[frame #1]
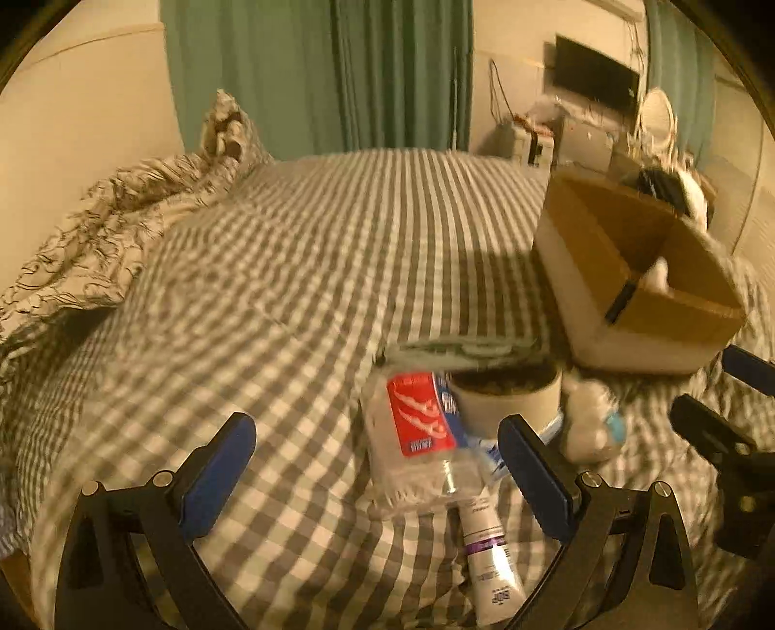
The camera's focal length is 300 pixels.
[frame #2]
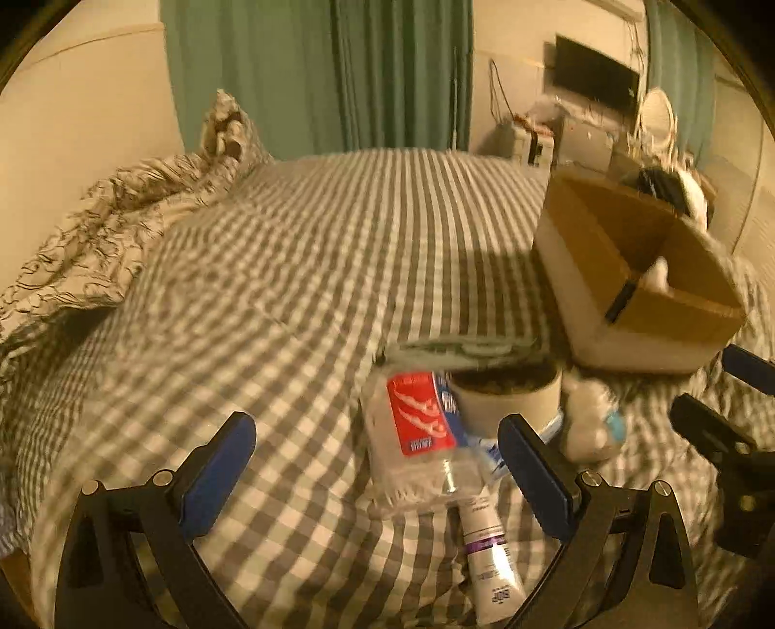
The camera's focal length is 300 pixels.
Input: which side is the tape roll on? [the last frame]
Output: right
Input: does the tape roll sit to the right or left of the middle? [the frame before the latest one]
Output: right
